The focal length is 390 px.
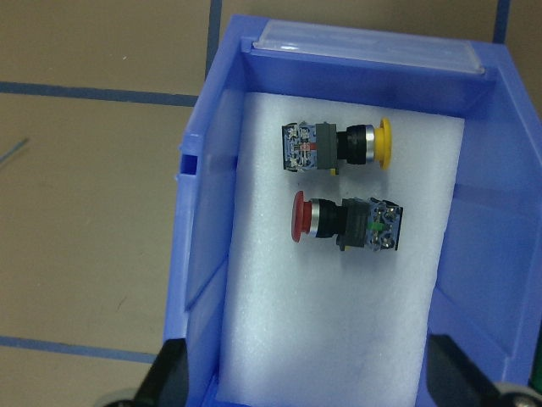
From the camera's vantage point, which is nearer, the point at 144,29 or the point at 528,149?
the point at 528,149

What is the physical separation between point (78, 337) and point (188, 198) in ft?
0.816

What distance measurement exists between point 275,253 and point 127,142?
16.6cm

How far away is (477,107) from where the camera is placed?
0.288 m

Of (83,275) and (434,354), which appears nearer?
(434,354)

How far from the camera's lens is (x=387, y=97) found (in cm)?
30.1

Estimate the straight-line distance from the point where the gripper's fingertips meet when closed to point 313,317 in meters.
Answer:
0.170

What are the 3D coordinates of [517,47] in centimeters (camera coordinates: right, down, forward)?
(20.3, -13.1, 32.5)

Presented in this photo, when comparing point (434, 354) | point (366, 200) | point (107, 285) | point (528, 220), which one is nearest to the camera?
point (434, 354)

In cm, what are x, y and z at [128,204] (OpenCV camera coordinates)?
(-13.2, 0.0, 35.7)

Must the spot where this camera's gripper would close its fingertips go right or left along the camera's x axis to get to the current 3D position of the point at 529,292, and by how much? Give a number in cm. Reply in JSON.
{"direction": "right", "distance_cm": 12.3}

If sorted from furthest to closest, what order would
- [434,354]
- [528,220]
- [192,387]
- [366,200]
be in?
[366,200] → [192,387] → [528,220] → [434,354]

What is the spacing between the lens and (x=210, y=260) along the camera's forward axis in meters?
0.268

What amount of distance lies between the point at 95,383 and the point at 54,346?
5.3 cm

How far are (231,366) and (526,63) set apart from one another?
35.5 cm

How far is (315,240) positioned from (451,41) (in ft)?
0.587

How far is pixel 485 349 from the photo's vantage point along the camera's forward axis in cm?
23.3

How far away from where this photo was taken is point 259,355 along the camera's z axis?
331 millimetres

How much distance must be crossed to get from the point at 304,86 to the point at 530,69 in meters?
0.194

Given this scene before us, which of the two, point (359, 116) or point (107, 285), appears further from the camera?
point (107, 285)

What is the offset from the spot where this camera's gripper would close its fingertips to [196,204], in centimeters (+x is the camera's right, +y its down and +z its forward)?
(-5.5, -5.8, 5.6)

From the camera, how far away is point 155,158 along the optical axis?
35.1 cm

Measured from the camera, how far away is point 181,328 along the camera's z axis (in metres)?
0.224

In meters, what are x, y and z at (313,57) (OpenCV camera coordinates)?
(0.028, -0.102, 0.271)

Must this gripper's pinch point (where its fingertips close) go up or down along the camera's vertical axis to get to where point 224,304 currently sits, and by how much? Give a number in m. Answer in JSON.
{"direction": "down", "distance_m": 0.026}

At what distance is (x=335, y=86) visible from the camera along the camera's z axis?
296 millimetres

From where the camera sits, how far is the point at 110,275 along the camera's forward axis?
365 mm
